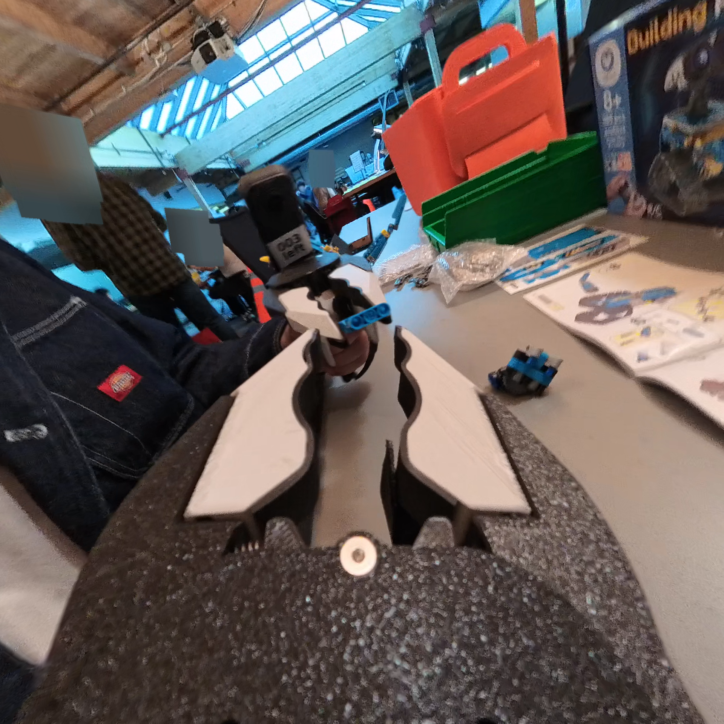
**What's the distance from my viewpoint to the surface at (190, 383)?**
About 42.3 centimetres

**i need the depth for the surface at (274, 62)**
About 489.1 centimetres

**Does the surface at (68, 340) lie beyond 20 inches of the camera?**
No

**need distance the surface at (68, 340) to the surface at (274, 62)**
About 675.4 centimetres

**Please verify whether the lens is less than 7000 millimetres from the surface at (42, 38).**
Yes

